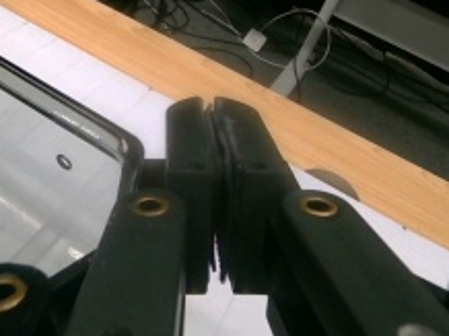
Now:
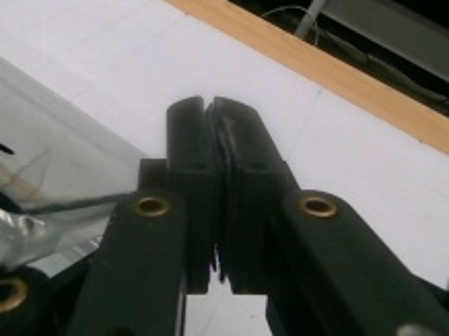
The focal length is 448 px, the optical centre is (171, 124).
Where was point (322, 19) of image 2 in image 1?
[335, 21]
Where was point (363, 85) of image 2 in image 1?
[348, 149]
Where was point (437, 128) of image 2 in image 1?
[429, 196]
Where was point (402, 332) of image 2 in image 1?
on the gripper
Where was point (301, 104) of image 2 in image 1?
hidden
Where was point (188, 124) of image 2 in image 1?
on the gripper
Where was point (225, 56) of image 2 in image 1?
hidden
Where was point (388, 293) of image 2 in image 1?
on the gripper
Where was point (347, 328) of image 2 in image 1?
on the gripper
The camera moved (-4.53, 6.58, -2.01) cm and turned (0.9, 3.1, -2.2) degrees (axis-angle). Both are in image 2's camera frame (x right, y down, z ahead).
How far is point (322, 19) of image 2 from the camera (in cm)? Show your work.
Same point in image 1: (335, 21)
Lens distortion: small
With the camera's turn undone = (335, 21) rotated by (-0.9, -3.1, 2.2) degrees = (311, 36)
Shift in y = 36 - 19 = 17 px
Pixels from centre = 36 - 124 = -88 px
Depth = (focal length * move down - pixels from centre * move ahead) / shift = (448 * 6.58 - (-88) * (-2.01)) / 17 = (2947.84 - 176.88) / 17 = 2770.96 / 17 = 163.0 cm
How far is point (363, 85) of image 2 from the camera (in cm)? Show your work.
Same point in image 1: (348, 149)
Lens distortion: small
With the camera's turn undone = (348, 149) rotated by (-0.9, -3.1, 2.2) degrees = (320, 162)
Shift in y = 162 - 85 = 77 px
Pixels from centre = 162 - 124 = 38 px
Depth = (focal length * move down - pixels from centre * move ahead) / shift = (448 * 6.58 - 38 * (-2.01)) / 77 = (2947.84 - (-76.38)) / 77 = 3024.22 / 77 = 39.3 cm
